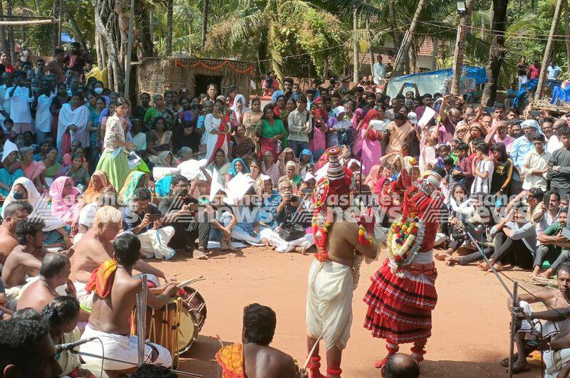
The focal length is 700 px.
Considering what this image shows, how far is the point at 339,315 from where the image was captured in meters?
5.74

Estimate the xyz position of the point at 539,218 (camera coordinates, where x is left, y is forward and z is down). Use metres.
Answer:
(-3.63, 9.95, 0.42)

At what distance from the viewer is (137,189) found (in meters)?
10.2

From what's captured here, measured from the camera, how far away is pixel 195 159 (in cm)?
1249

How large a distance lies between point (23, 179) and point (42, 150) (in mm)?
1878

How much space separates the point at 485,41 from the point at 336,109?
637 inches

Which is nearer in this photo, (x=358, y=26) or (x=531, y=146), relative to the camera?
(x=531, y=146)

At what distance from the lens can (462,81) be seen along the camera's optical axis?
22.1 m

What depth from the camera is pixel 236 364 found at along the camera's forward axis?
156 inches

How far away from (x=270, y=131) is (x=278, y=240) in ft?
9.82

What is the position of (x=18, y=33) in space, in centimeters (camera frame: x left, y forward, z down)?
(1327, 3466, -776)

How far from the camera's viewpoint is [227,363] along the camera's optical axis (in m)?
3.99

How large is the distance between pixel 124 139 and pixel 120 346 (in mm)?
6789

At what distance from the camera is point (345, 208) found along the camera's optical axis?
5793mm

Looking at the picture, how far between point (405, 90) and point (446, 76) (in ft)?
4.16

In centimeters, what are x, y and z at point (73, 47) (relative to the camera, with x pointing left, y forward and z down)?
(470, 1545, -314)

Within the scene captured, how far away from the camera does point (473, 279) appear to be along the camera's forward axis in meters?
9.50

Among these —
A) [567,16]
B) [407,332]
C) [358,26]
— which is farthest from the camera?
[358,26]

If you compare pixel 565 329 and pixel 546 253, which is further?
pixel 546 253

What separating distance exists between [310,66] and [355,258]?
1912 centimetres

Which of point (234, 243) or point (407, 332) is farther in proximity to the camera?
point (234, 243)

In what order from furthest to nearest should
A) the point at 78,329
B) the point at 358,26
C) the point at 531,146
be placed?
the point at 358,26 > the point at 531,146 > the point at 78,329

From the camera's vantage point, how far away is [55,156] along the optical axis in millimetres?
11281
